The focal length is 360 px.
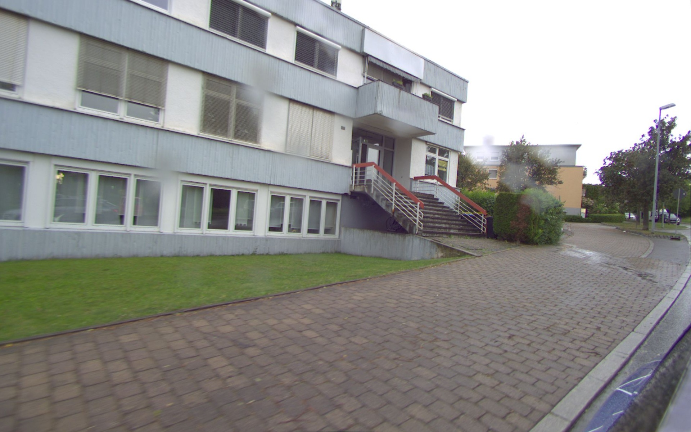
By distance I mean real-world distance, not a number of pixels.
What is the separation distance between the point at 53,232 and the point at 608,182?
1337 inches

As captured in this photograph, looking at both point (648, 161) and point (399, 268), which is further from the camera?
point (648, 161)

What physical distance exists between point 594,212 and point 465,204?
3767 cm

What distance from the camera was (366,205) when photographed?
16185 millimetres

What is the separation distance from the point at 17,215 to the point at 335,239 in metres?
10.0

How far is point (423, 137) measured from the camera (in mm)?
18224

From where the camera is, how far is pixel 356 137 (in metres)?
16.5

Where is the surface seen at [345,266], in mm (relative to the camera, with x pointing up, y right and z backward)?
(-1344, 117, -9056)

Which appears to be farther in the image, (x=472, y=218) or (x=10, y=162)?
(x=472, y=218)

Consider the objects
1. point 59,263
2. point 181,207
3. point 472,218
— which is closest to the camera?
point 59,263

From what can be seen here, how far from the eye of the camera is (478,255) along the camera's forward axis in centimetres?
1011

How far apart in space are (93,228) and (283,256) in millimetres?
5481

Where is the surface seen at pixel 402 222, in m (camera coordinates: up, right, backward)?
(-0.36, 2.23, -12.85)

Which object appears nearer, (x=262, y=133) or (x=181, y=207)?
(x=181, y=207)

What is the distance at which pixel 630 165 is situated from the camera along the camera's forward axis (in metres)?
25.8

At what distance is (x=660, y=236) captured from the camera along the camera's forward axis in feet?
71.4

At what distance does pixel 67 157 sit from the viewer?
9.53m

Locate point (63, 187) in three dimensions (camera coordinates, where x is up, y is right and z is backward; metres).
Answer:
(0.64, -7.47, -9.62)

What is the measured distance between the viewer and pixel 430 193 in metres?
16.4

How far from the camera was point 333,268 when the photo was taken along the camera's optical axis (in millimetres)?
8959

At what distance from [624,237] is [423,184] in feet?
40.8

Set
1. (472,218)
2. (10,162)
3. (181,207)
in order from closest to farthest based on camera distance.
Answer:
(10,162)
(181,207)
(472,218)

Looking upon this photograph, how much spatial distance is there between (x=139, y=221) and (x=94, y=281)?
190 inches
